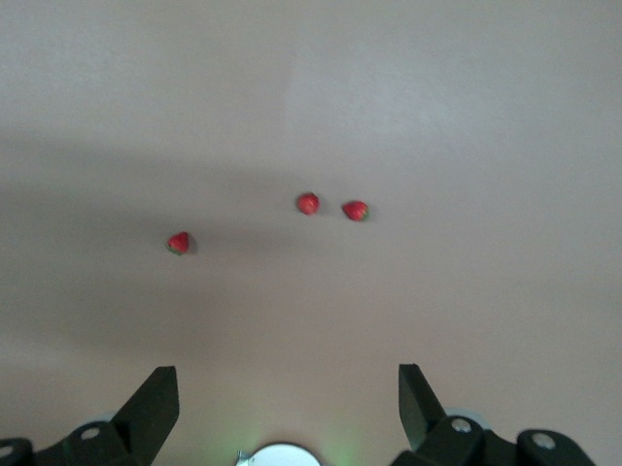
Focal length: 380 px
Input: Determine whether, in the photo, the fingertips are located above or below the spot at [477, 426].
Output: above
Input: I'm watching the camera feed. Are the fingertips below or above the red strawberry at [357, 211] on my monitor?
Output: below
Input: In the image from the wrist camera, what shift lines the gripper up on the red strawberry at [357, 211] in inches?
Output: 3 in right and 2 in up
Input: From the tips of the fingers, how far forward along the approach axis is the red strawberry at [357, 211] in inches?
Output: 16 in
